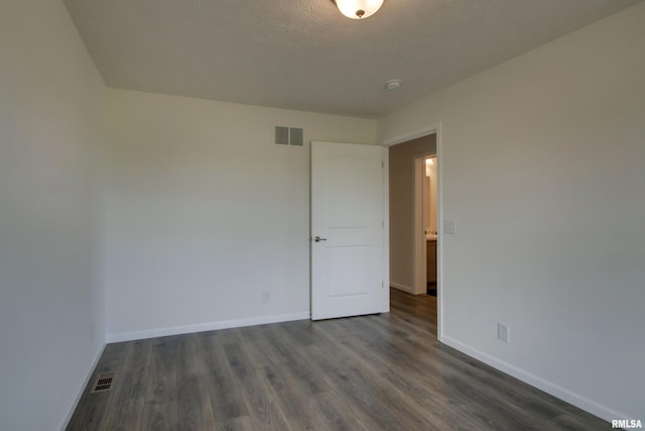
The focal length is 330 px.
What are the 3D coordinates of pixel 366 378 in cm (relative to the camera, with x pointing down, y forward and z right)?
(123, 248, 33)

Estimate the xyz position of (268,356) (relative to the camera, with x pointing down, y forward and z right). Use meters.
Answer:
(1.23, 2.85, -0.47)

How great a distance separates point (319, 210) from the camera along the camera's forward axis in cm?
380

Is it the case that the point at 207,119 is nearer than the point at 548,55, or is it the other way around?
the point at 548,55

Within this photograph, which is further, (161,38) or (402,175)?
(402,175)

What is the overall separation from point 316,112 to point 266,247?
1707 mm

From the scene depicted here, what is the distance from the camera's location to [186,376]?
2.50 meters

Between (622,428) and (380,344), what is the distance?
1694 millimetres

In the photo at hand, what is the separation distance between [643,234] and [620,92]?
0.83 m

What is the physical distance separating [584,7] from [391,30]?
1.08 metres

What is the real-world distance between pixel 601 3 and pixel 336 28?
150 cm

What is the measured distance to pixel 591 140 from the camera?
6.72 ft

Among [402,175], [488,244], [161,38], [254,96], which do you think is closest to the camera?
[161,38]

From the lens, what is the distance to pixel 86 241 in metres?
2.40

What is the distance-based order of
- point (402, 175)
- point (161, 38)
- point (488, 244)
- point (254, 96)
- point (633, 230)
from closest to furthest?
1. point (633, 230)
2. point (161, 38)
3. point (488, 244)
4. point (254, 96)
5. point (402, 175)

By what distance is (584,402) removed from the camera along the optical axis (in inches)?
81.1

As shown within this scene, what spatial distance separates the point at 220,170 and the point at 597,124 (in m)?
3.16

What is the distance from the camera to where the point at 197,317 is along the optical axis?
3.43 m

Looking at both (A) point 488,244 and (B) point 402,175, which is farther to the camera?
(B) point 402,175

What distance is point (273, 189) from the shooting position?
3.74 meters

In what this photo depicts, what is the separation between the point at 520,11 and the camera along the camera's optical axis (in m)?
1.93

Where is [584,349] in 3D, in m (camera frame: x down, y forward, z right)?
(0.85, 2.08, 1.66)

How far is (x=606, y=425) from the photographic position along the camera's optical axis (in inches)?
75.2
